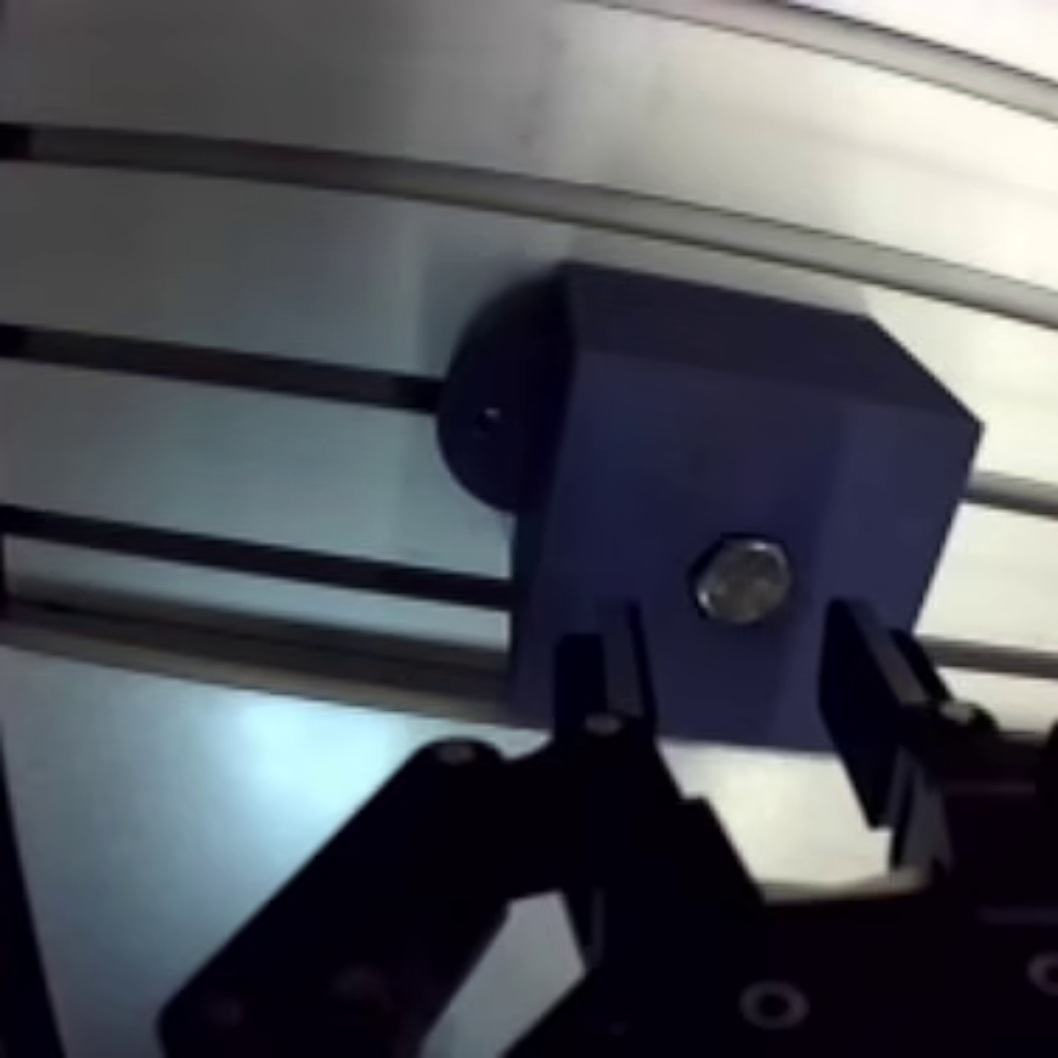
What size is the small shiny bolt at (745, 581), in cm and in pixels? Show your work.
Actual span ~ 1.8 cm
Edge pixels: (693, 581), (792, 581)
Apparent span = 792 - 693 = 99 px
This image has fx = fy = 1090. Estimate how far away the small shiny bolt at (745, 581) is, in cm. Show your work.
Depth = focal length * actual span / apparent span = 1090 * 1.8 / 99 = 19.8 cm
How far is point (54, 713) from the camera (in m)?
0.27
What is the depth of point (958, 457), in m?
0.18
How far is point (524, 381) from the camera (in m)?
0.24
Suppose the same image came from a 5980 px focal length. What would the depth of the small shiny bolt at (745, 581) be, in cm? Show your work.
Depth = focal length * actual span / apparent span = 5980 * 1.8 / 99 = 108.7 cm
